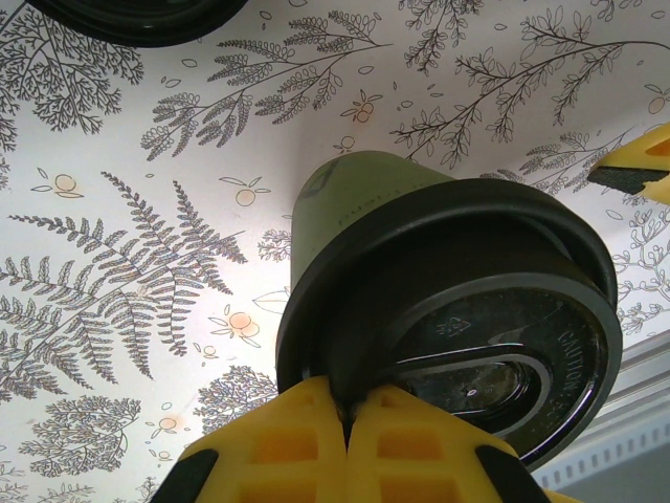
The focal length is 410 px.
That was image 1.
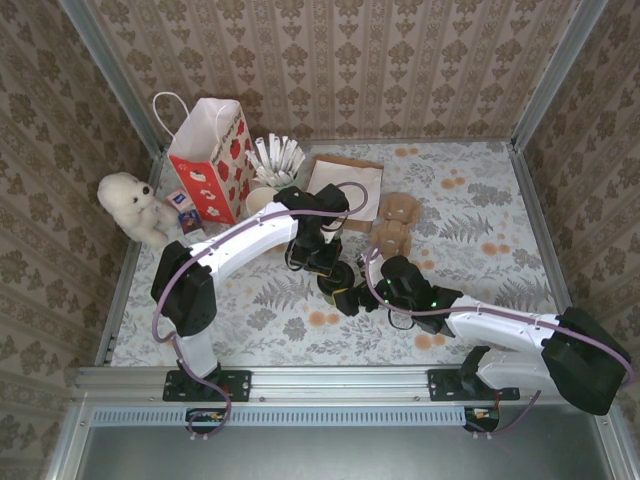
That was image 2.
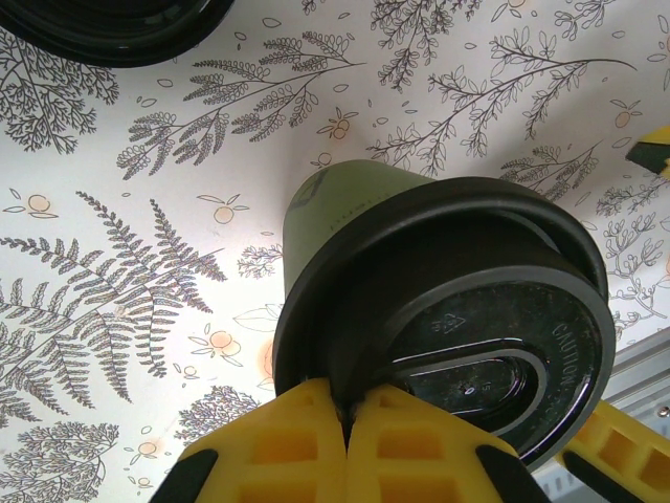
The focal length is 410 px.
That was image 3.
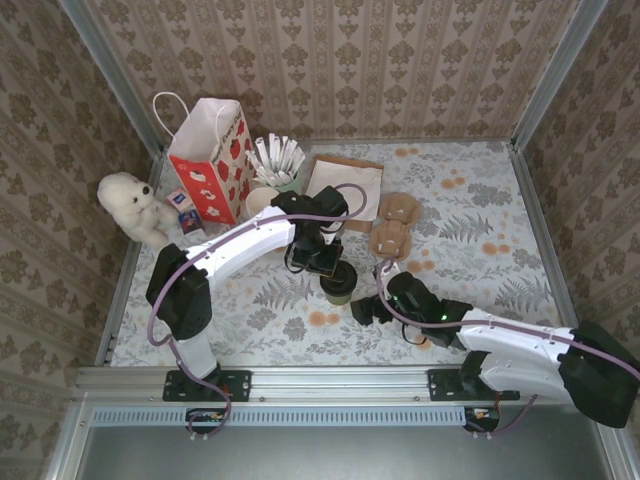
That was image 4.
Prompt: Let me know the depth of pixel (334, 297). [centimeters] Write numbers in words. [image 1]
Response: Nine centimetres

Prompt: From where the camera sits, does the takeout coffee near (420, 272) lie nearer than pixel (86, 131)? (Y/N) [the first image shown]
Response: Y

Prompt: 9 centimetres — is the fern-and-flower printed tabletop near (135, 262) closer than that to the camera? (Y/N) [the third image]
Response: N

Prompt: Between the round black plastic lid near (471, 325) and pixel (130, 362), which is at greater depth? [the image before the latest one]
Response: Pixel (130, 362)

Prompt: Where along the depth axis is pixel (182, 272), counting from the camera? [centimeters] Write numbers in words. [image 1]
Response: Twenty centimetres

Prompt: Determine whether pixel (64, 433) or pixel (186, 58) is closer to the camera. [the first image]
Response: Pixel (186, 58)

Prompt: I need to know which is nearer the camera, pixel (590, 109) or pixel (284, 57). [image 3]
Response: Pixel (284, 57)

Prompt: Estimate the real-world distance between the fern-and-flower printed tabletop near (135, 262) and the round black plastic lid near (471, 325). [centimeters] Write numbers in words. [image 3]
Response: Sixteen centimetres

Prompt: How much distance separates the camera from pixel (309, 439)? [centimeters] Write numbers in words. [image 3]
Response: Seven centimetres

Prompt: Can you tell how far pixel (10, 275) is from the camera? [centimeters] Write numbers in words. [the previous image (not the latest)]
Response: Seventeen centimetres

